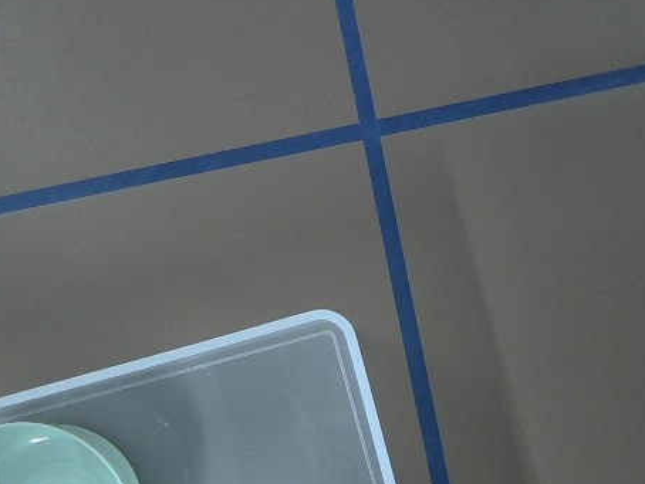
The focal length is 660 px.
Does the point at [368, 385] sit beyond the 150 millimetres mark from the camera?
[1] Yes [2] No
[1]
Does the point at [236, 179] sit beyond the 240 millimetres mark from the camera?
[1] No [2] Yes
[2]
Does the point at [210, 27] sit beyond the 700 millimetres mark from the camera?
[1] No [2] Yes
[1]
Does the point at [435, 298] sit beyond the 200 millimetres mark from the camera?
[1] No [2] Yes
[2]
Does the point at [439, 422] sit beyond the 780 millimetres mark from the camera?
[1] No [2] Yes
[1]
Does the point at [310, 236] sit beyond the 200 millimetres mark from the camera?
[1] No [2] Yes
[2]
